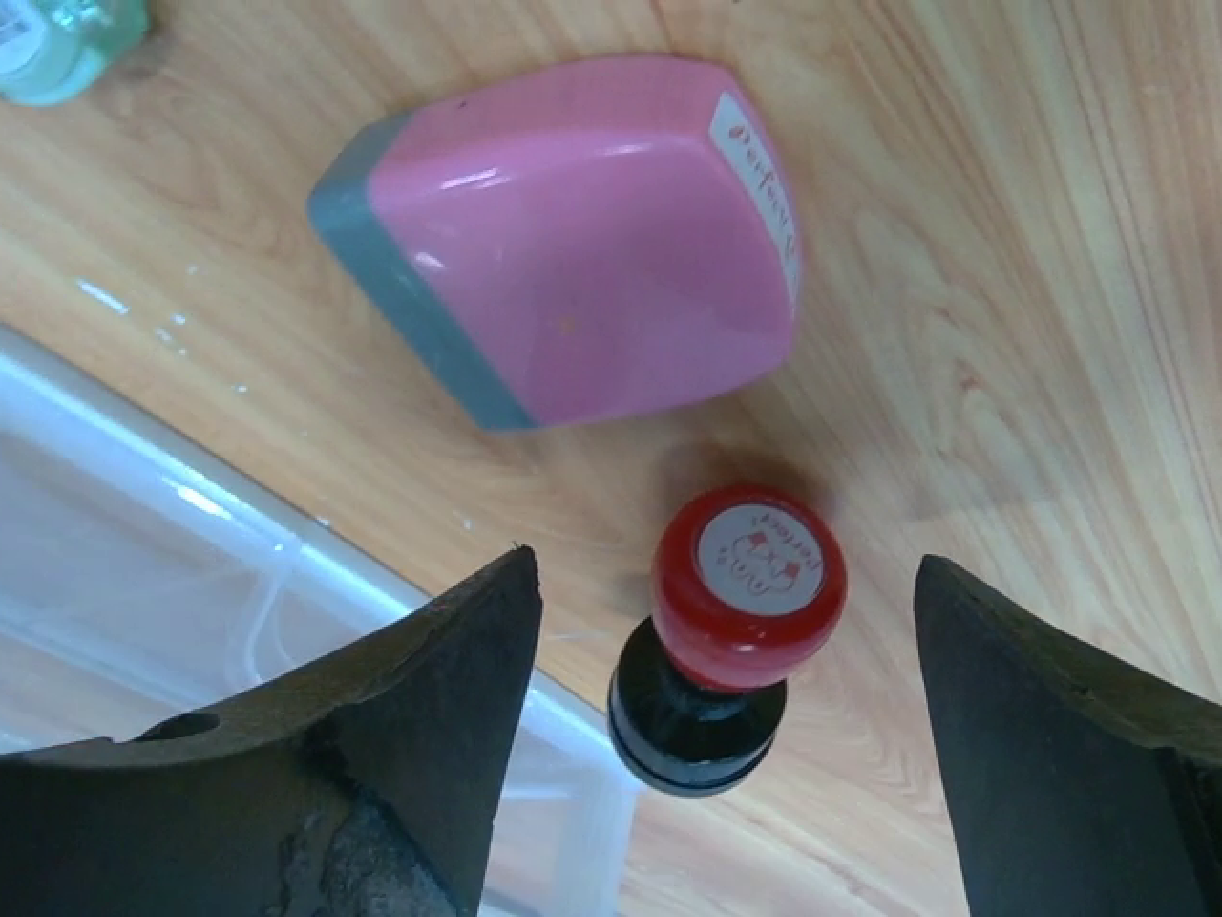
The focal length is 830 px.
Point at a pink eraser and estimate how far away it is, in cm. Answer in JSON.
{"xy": [554, 218], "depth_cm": 9.1}
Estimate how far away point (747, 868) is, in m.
0.420
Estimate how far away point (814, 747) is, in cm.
26.8
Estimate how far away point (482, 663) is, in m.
0.110
